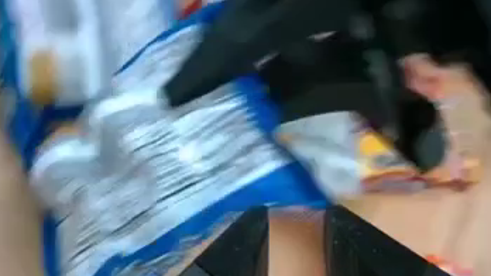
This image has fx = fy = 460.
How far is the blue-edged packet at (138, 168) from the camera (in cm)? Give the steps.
Actual span ≈ 10.0 cm
Endpoints: (52, 212), (271, 103)
Apparent span = √((271 - 52)² + (212 - 103)²) = 245 px
Depth = focal length × actual span / apparent span = 460 × 10.0 / 245 = 18.8 cm
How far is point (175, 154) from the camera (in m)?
0.170
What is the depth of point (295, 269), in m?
0.334
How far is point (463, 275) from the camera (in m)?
0.478
